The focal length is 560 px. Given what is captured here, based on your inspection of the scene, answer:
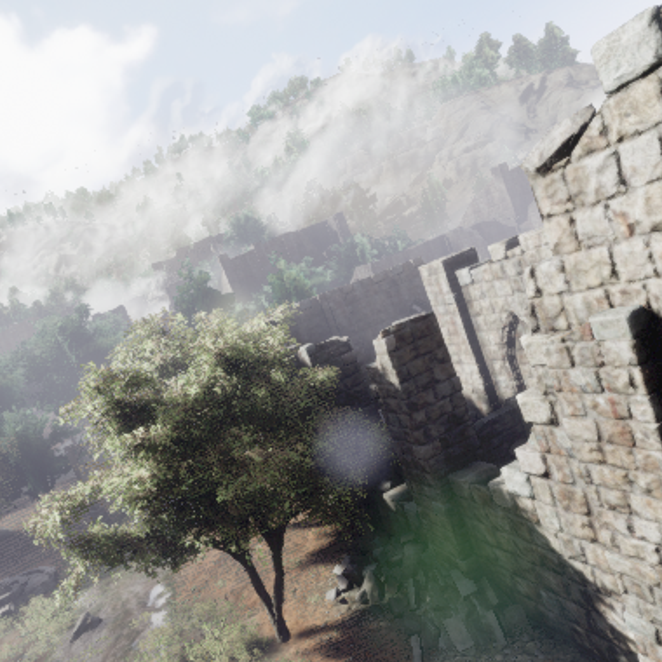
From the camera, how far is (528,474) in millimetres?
9151

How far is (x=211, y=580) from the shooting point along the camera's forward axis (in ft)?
56.7

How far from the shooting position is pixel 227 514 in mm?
10639

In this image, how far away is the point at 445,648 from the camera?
1073 centimetres

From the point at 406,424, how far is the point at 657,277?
6.22 m

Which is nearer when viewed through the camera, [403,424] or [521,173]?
[403,424]

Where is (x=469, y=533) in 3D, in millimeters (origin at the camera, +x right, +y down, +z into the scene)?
(2845, 4274, 11608)

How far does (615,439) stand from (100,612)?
694 inches

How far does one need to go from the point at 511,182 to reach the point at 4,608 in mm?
62515

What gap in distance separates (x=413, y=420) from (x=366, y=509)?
5.73m

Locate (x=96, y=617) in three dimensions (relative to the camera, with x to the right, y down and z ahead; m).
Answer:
(-7.63, 9.33, 16.86)

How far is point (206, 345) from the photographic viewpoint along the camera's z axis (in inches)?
459

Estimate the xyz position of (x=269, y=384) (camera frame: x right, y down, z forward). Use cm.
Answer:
(-136, 118, 1182)

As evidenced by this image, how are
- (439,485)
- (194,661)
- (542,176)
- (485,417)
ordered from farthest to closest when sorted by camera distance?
1. (485,417)
2. (194,661)
3. (439,485)
4. (542,176)

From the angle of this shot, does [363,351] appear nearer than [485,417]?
No

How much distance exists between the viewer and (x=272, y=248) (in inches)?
3026

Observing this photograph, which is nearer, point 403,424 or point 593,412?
point 593,412

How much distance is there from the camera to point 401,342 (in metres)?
11.3

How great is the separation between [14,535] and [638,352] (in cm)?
3662

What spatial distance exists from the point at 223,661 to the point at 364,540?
5546 mm

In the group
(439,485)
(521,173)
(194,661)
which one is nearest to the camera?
(439,485)

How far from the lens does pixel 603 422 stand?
6.98 meters

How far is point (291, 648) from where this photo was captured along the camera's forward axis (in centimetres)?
1235
